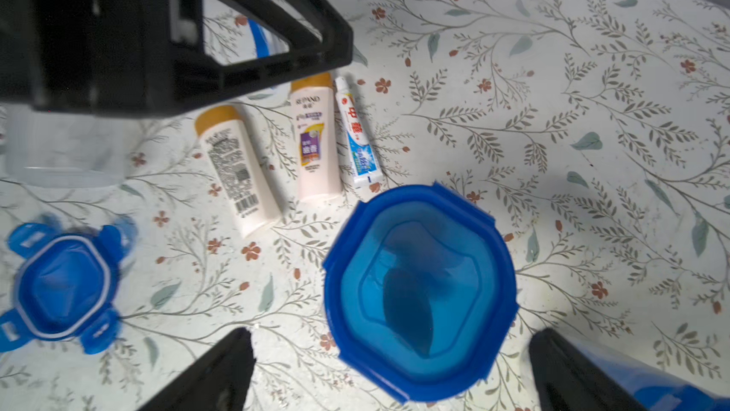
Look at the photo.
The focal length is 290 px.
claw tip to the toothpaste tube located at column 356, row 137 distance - 208 millimeters.
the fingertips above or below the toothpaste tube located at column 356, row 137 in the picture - Below.
